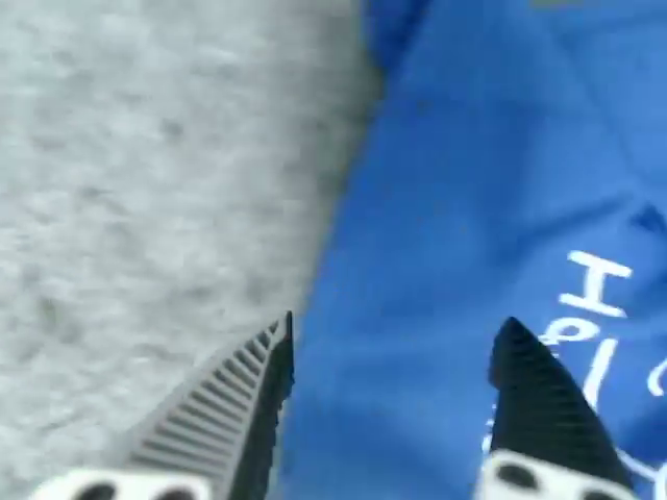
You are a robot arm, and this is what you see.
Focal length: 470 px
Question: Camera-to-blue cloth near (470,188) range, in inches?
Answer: 5.9

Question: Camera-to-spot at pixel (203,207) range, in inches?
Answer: 5.9

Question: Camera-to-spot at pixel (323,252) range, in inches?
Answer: 6.2

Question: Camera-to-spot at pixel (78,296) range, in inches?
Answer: 6.1

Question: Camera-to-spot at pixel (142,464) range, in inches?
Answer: 3.0

